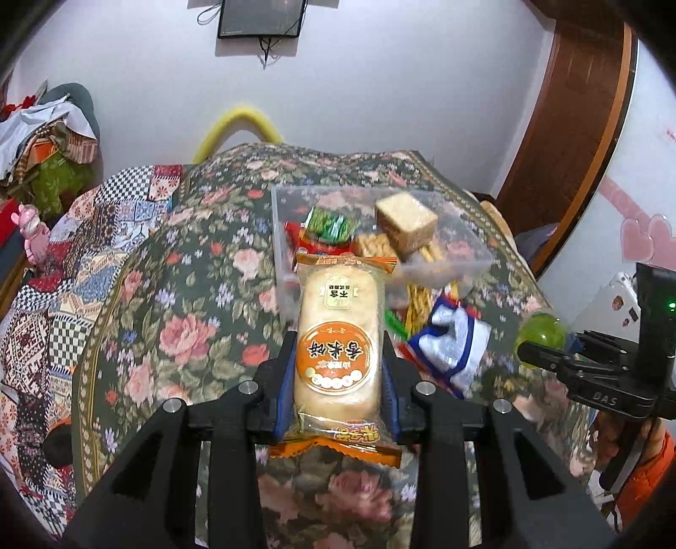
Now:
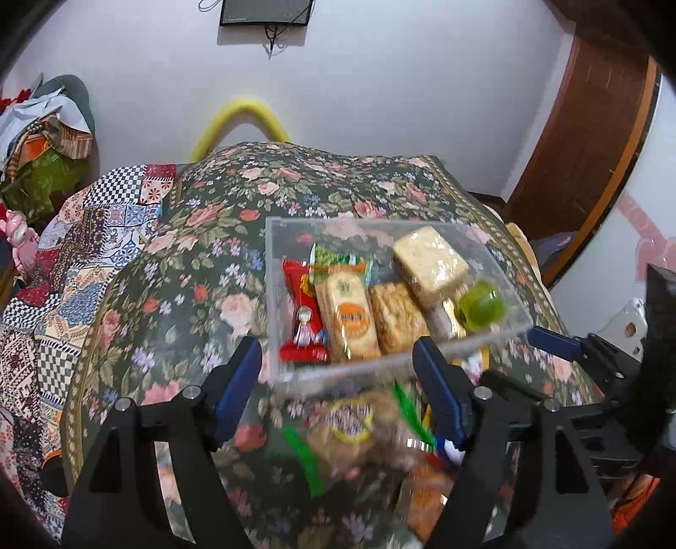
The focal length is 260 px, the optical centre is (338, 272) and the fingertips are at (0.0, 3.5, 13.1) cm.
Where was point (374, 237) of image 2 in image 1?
[359, 208]
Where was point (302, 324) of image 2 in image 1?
[300, 256]
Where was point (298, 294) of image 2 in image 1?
[296, 244]
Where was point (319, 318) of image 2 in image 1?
[313, 251]
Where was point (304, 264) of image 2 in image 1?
[301, 225]
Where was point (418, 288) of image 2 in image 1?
[396, 231]
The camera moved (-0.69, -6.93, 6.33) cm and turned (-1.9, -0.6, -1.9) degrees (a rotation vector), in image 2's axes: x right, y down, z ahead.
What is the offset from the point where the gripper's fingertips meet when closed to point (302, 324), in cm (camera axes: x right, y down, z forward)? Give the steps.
Same point in image 1: (300, 256)
Lens distortion: small
Without the rotation = (300, 256) rotated by (1.9, 0.6, 1.9) degrees = (303, 246)
Parallax in y = 246 - 324 = -78 px
Pixels from centre = 246 - 272 = -26 px
Depth = (focal length * move down - pixels from centre * move ahead) / parallax = (260 * (-6.93) - (-26) * 6.33) / (-78) = (-1801.8 - (-164.58)) / (-78) = -1637.22 / (-78) = 21.0 cm
Right of the camera = (x - centre x) * depth / focal length = (302 - 338) * 21.0 / 260 = -2.9 cm
Down from the camera = (y - centre y) * depth / focal length = (324 - 272) * 21.0 / 260 = 4.2 cm
Offset = (right, down, depth) - fingertips = (-2.9, 4.2, 21.0) - (0.0, 3.5, 13.1) = (-2.9, 0.7, 7.9) cm
Would closing now pinch that exact spot? no
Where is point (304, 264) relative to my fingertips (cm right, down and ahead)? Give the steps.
Same point in image 1: (301, 225)
Lens distortion: small
Without the rotation = (301, 225) rotated by (1.9, 0.6, 1.9) degrees = (305, 215)
Parallax in y = 215 - 264 = -49 px
Pixels from centre = 215 - 272 = -57 px
Depth = (focal length * move down - pixels from centre * move ahead) / parallax = (260 * (-6.93) - (-57) * 6.33) / (-49) = (-1801.8 - (-360.81)) / (-49) = -1440.99 / (-49) = 29.4 cm
Right of the camera = (x - centre x) * depth / focal length = (304 - 338) * 29.4 / 260 = -3.8 cm
Down from the camera = (y - centre y) * depth / focal length = (264 - 272) * 29.4 / 260 = -0.9 cm
Offset = (right, down, depth) - fingertips = (-3.8, -0.9, 29.4) - (0.0, 3.5, 13.1) = (-3.8, -4.4, 16.3) cm
Would closing now pinch that exact spot? no
